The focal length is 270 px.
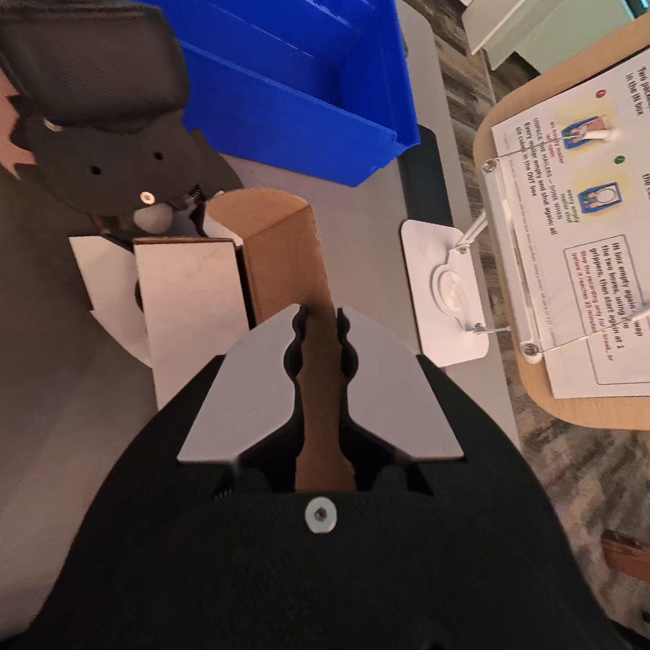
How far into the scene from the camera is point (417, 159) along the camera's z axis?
45.9cm

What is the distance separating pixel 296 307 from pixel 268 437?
6.5 cm

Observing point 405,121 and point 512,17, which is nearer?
point 405,121

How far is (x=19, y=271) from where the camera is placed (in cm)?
19.5

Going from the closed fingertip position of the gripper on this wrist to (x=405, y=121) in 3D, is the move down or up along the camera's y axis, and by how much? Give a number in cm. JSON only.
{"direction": "up", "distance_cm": 21.9}

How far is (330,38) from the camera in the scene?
0.357 m

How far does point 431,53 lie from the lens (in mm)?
539

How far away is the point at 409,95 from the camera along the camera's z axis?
0.299 metres

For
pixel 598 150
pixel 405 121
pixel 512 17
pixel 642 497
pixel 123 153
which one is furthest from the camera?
pixel 642 497

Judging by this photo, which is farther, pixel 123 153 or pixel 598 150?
pixel 598 150

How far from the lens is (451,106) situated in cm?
207.7

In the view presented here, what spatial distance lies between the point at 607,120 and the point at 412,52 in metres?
0.428

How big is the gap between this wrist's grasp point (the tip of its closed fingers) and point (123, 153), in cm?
12.8

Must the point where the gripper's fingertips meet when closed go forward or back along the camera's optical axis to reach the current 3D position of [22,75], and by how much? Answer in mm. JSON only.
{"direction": "back", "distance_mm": 80}

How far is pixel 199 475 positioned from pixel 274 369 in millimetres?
36

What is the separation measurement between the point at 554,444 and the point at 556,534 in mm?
2583

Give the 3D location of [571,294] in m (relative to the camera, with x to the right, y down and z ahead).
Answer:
(0.227, -0.028, 0.251)

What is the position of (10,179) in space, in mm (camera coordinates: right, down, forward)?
(-232, -107, 201)

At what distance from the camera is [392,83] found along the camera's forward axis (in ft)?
1.035

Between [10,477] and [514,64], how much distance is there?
4.637 metres

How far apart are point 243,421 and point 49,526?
0.728 ft

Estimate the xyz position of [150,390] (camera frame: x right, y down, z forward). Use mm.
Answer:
(-141, 53, 221)

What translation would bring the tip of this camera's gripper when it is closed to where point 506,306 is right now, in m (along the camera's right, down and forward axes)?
(0.193, -0.012, 0.143)

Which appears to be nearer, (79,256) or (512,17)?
(79,256)

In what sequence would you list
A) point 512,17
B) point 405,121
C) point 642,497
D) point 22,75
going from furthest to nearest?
point 642,497, point 512,17, point 405,121, point 22,75

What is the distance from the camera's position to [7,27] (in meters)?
0.060

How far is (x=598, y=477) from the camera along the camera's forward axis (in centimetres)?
218.4
